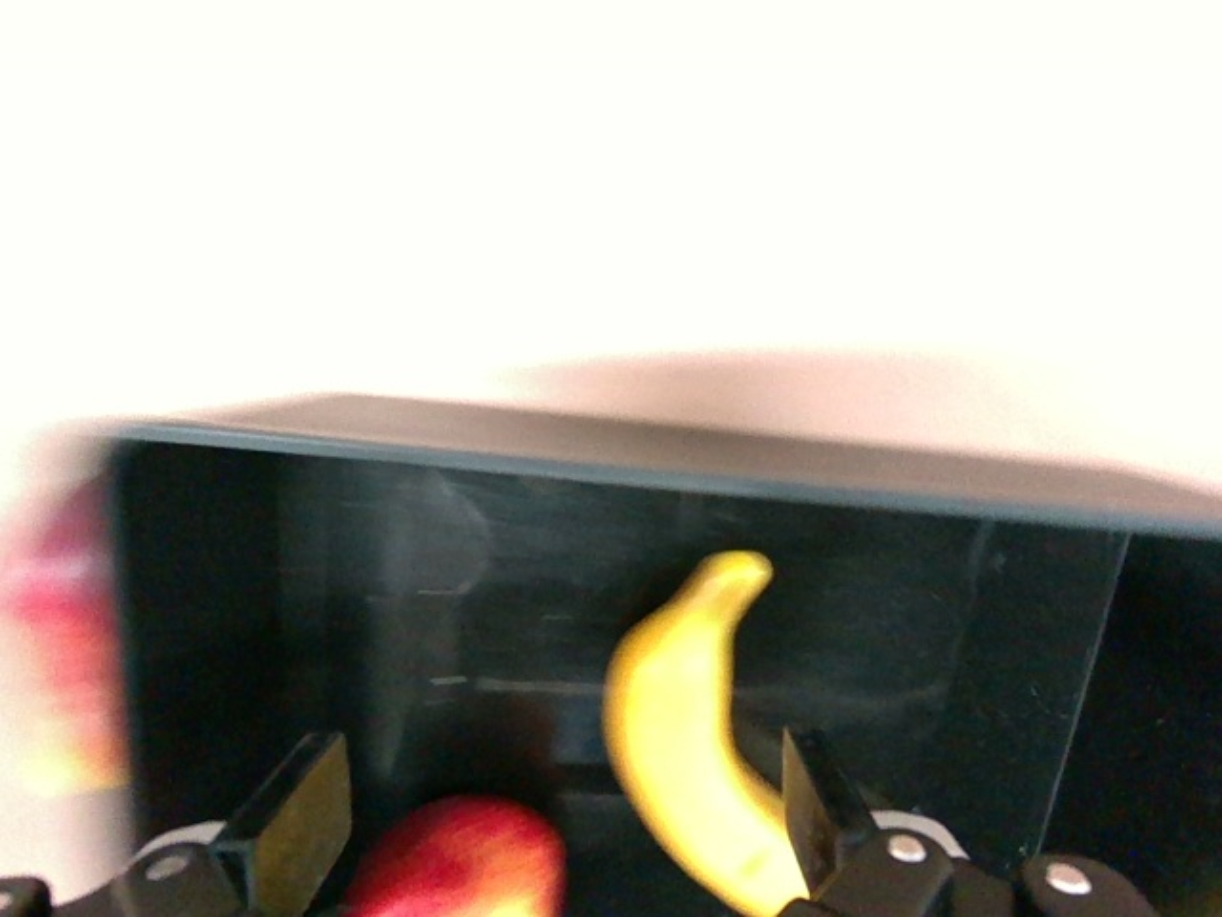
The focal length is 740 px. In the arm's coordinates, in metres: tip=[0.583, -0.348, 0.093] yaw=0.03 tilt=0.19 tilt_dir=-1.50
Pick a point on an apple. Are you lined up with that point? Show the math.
Apple: at (459, 860)
Where the gripper would land: (585, 563)
Error right in the image ~ -0.046 m
Error up in the image ~ -0.095 m
Image right, in the arm's axes = (cos(yaw), sin(yaw)) = (cos(0.03), sin(0.03)) = (1.000, 0.030)
Image up, in the arm's axes = (-sin(yaw), cos(yaw)) = (-0.030, 1.000)
Move = error right * image right + error up * image up = -0.046 * (1.000, 0.030) + (-0.095) * (-0.030, 1.000) = (-0.043, -0.096) m
New position = tip + move = (0.583, -0.348) + (-0.043, -0.096) = (0.540, -0.444) m
Distance to move = sqrt((-0.043)**2 + (-0.096)**2) = 0.105 m
Lined up (within 0.02 m)? 0.105 >= 0.02, so no
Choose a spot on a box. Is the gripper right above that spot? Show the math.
Box: at (573, 516)
Where the gripper would land: (585, 563)
Error right in the image ~ -0.003 m
Error up in the image ~ 0.017 m
Image right, in the arm's axes = (cos(yaw), sin(yaw)) = (cos(0.03), sin(0.03)) = (1.000, 0.030)
Image up, in the arm's axes = (-sin(yaw), cos(yaw)) = (-0.030, 1.000)
Move = error right * image right + error up * image up = -0.003 * (1.000, 0.030) + 0.017 * (-0.030, 1.000) = (-0.004, 0.017) m
New position = tip + move = (0.583, -0.348) + (-0.004, 0.017) = (0.579, -0.331) m
Distance to move = sqrt((-0.004)**2 + 0.017**2) = 0.017 m
Lined up (within 0.02 m)? 0.017 < 0.02, so yes
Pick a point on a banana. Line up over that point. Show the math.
Banana: at (688, 746)
Where the gripper would land: (585, 563)
Error right in the image ~ 0.034 m
Error up in the image ~ -0.060 m
Image right, in the arm's axes = (cos(yaw), sin(yaw)) = (cos(0.03), sin(0.03)) = (1.000, 0.030)
Image up, in the arm's axes = (-sin(yaw), cos(yaw)) = (-0.030, 1.000)
Move = error right * image right + error up * image up = 0.034 * (1.000, 0.030) + (-0.060) * (-0.030, 1.000) = (0.036, -0.059) m
New position = tip + move = (0.583, -0.348) + (0.036, -0.059) = (0.619, -0.407) m
Distance to move = sqrt(0.036**2 + (-0.059)**2) = 0.069 m
Lined up to begin with (within 0.02 m)? 0.069 >= 0.02, so no
